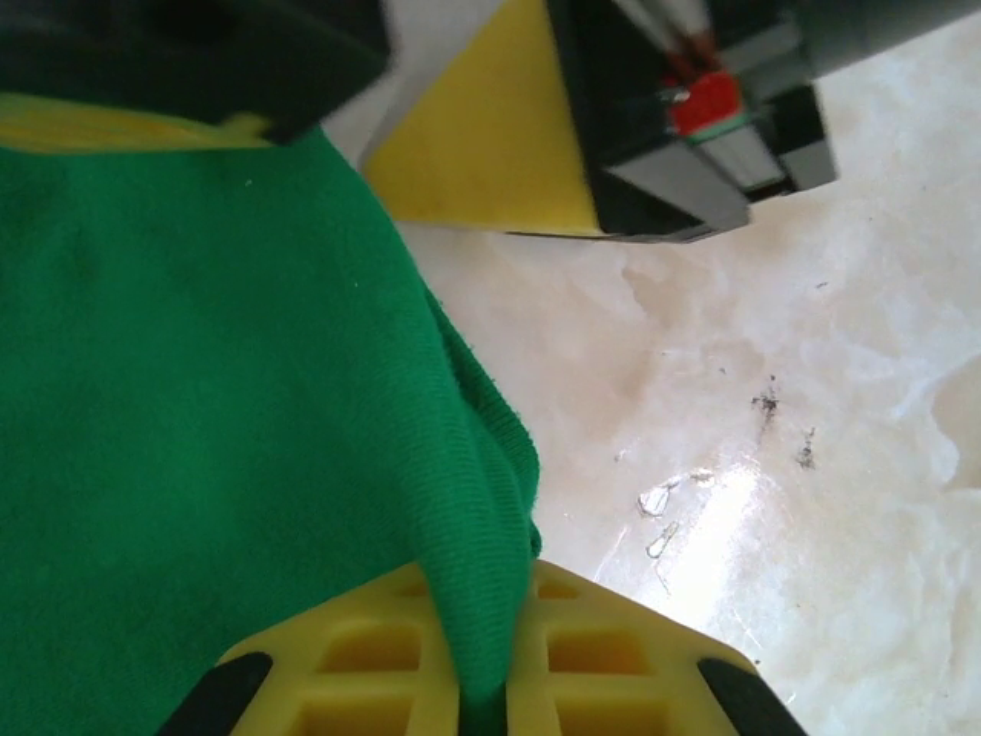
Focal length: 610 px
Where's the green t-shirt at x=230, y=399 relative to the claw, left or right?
Left
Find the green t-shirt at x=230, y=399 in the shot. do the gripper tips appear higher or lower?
Lower
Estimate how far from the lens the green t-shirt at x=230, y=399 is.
0.14 m
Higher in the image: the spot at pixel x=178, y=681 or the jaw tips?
The jaw tips
